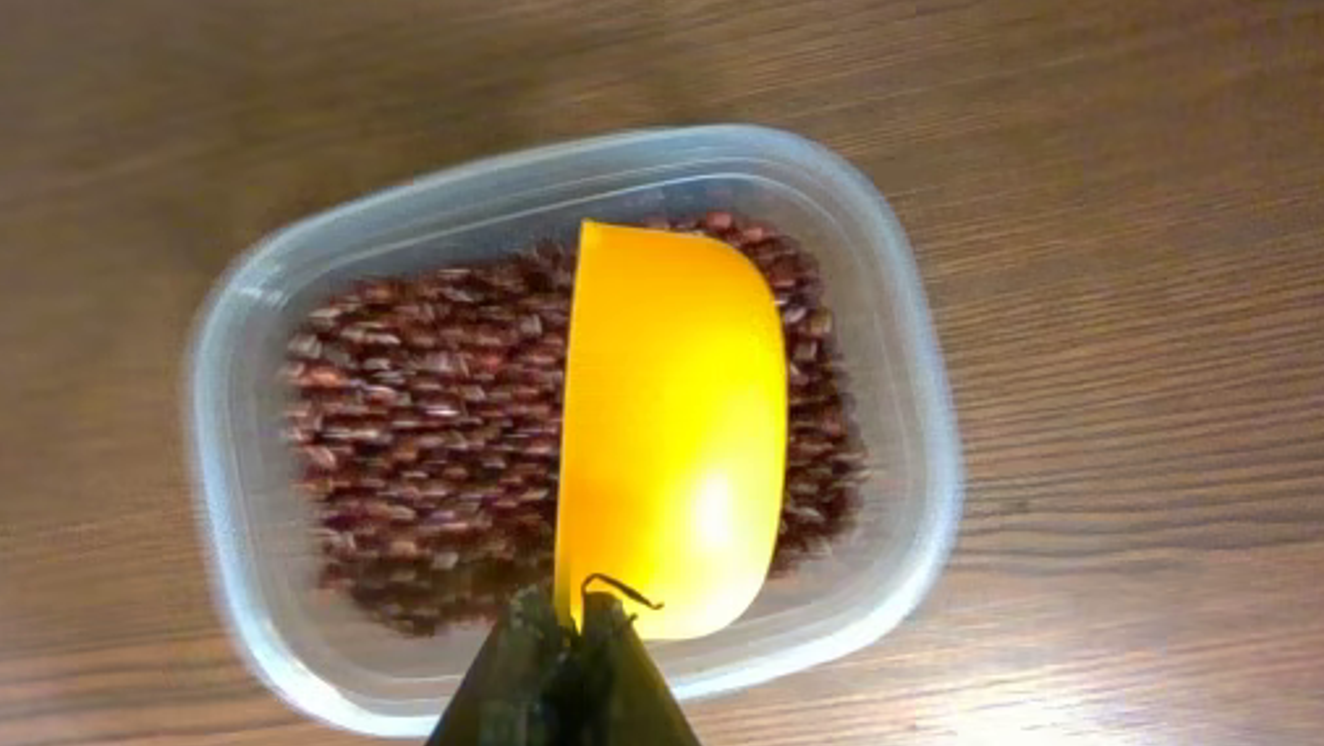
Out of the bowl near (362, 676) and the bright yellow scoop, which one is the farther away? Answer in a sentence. Comparing the bright yellow scoop and the bowl near (362, 676), the more distant object is the bowl.
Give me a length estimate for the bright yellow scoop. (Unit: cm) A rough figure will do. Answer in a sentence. Lengthwise, the bright yellow scoop comes in at around 6 cm.
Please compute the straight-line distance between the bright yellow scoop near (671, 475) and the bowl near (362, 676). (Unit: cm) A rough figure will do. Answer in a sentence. The vector from the bright yellow scoop near (671, 475) to the bowl near (362, 676) has a length of 12 cm.
